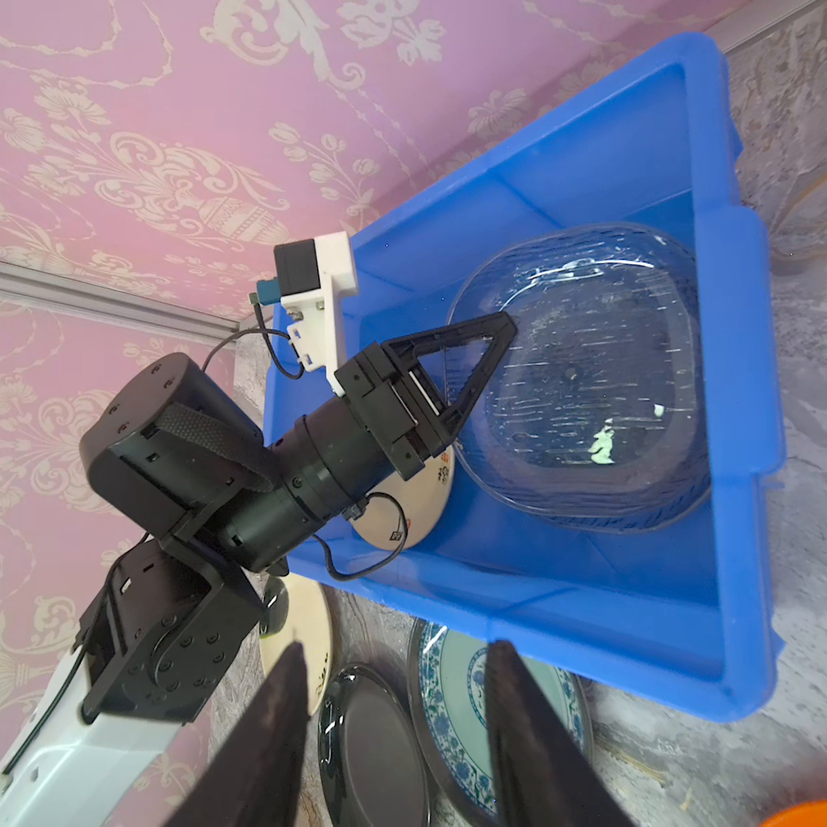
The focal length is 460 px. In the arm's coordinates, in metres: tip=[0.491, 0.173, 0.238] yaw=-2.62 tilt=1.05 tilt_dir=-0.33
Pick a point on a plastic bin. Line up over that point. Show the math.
Plastic bin: at (576, 590)
Going straight down, the gripper lands at: (721, 591)
Gap right in the picture ~ -0.066 m
Gap up in the picture ~ -0.003 m
Picture right, in the arm's axes = (cos(yaw), sin(yaw)) = (cos(-2.62), sin(-2.62)) = (-0.867, -0.498)
Picture up, in the arm's axes = (-sin(yaw), cos(yaw)) = (0.498, -0.867)
Move = gap right * picture right + gap up * picture up = -0.066 * (-0.867, -0.498) + (-0.003) * (0.498, -0.867) = (0.056, 0.035) m
Target = tip + move = (0.491, 0.173) + (0.056, 0.035) = (0.547, 0.208) m
Distance to move = sqrt(0.056**2 + 0.035**2) = 0.066 m
Lined up already (within 0.02 m)? 0.066 >= 0.02, so no
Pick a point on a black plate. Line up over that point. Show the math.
Black plate: at (373, 773)
Going straight down, the gripper lands at: (721, 591)
Gap right in the picture ~ -0.276 m
Gap up in the picture ~ -0.162 m
Picture right, in the arm's axes = (cos(yaw), sin(yaw)) = (cos(-2.62), sin(-2.62)) = (-0.867, -0.498)
Picture up, in the arm's axes = (-sin(yaw), cos(yaw)) = (0.498, -0.867)
Move = gap right * picture right + gap up * picture up = -0.276 * (-0.867, -0.498) + (-0.162) * (0.498, -0.867) = (0.159, 0.278) m
Target = tip + move = (0.491, 0.173) + (0.159, 0.278) = (0.650, 0.451) m
Distance to move = sqrt(0.159**2 + 0.278**2) = 0.320 m
Lined up already (within 0.02 m)? 0.320 >= 0.02, so no
